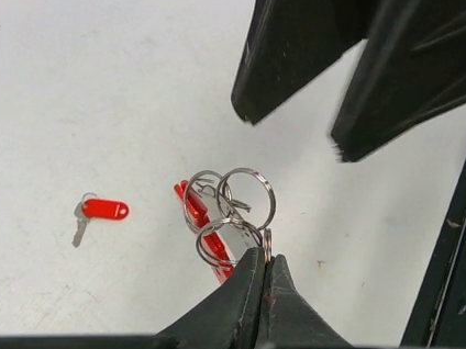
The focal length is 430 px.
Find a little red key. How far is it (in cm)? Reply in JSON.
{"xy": [96, 207], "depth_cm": 46.0}
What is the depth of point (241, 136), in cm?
53.1
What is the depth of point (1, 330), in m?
0.40
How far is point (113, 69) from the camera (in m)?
0.56
